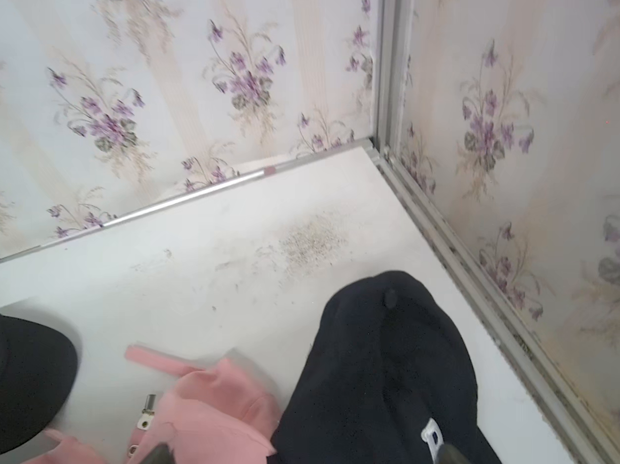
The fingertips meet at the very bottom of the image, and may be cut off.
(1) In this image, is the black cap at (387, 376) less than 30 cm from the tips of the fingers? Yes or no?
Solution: Yes.
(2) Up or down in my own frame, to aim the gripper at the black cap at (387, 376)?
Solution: Down.
